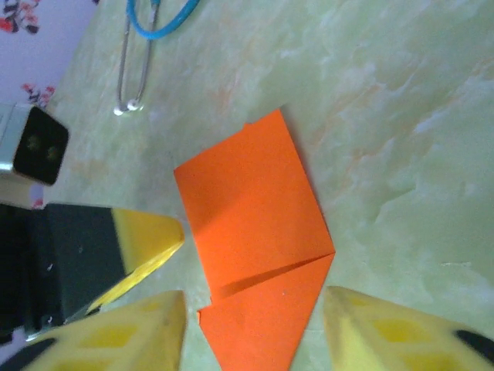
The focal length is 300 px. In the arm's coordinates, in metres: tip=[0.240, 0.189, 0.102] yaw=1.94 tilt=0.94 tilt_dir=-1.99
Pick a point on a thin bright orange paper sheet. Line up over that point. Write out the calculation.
Thin bright orange paper sheet: at (266, 250)
Spot straight below the gripper: (376, 274)
Gap right in the image ≈ -0.067 m
Gap up in the image ≈ 0.013 m
Image right, in the arm's axes = (cos(yaw), sin(yaw)) = (cos(1.94), sin(1.94)) = (-0.361, 0.933)
Image up, in the arm's axes = (-sin(yaw), cos(yaw)) = (-0.933, -0.361)
Move = gap right × image right + gap up × image up = -0.067 × (-0.361, 0.933) + 0.013 × (-0.933, -0.361) = (0.012, -0.067) m
New position = tip + move = (0.240, 0.189) + (0.012, -0.067) = (0.252, 0.122) m
Length of the move = √(0.012² + (-0.067)²) = 0.068 m
Already lined up (within 0.02 m)? 0.068 ≥ 0.02, so no
